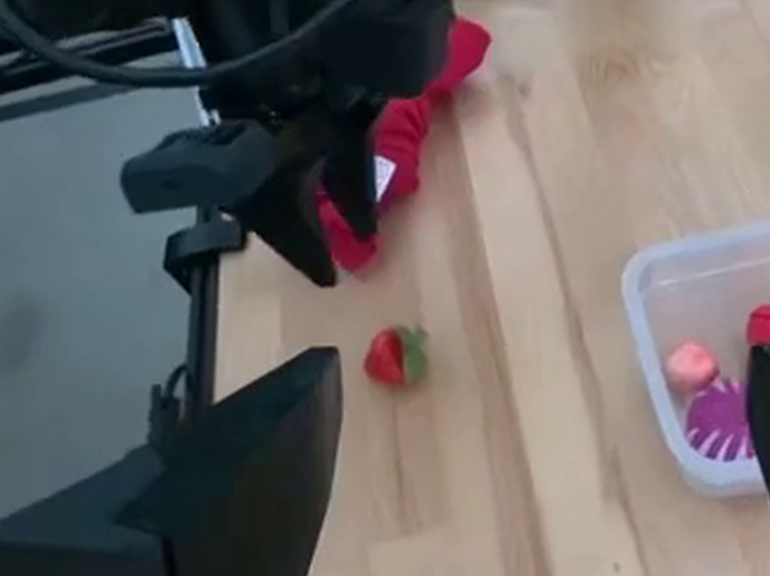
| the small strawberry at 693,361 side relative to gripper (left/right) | Right. |
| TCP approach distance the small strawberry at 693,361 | 26.6 centimetres. |
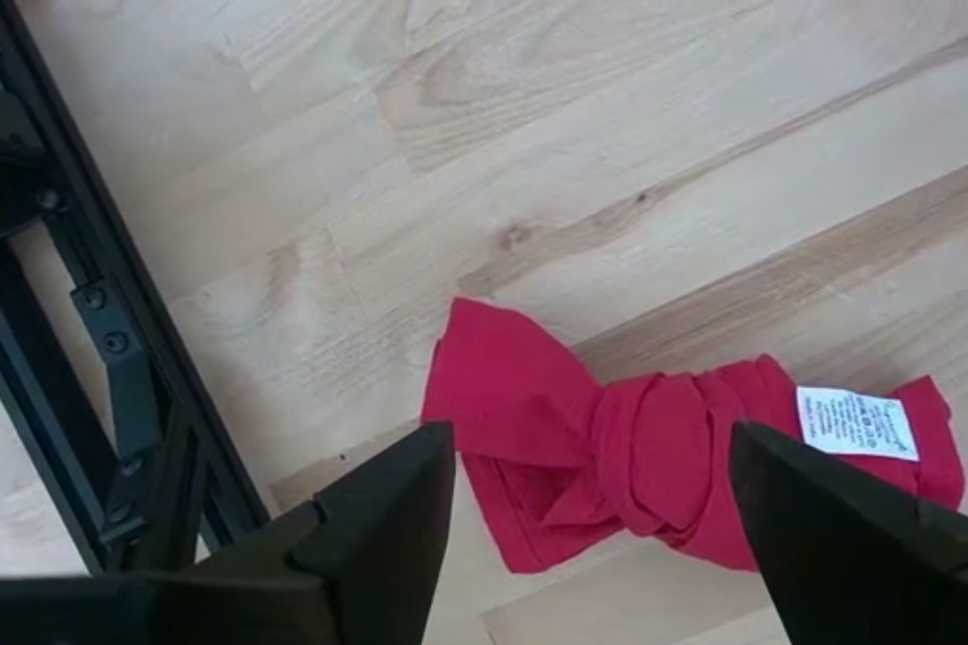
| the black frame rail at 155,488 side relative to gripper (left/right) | Left. |
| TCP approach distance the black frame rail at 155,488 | 9.7 centimetres. |
